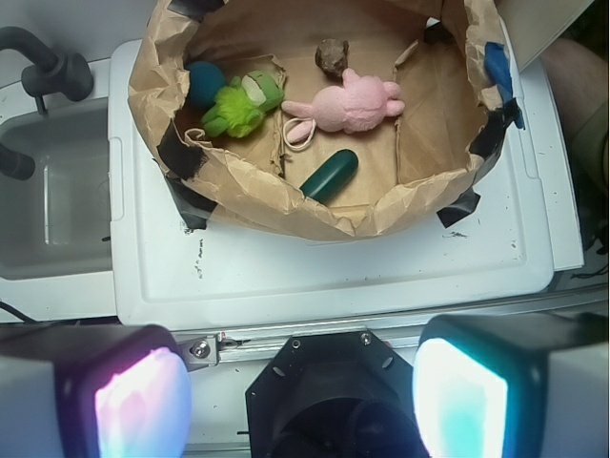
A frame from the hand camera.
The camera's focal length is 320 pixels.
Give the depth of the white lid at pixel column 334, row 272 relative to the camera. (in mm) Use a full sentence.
The depth at the white lid at pixel column 334, row 272 is 286 millimeters.
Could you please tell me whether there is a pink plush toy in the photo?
Yes, there is.
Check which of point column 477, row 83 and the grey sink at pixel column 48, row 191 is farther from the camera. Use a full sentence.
Between point column 477, row 83 and the grey sink at pixel column 48, row 191, the greater distance from the camera belongs to the grey sink at pixel column 48, row 191.
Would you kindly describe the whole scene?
A brown paper bag with its top open sits on a white plastic surface, holding a few soft toys and other small objects. A grey sink with a dark tap is on the left, and part of a person is visible at the right edge. At the bottom are two gripper fingers with glowing, brightly lit tips.
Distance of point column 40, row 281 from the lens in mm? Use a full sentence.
The z-distance from the camera to point column 40, row 281 is 309 millimeters.
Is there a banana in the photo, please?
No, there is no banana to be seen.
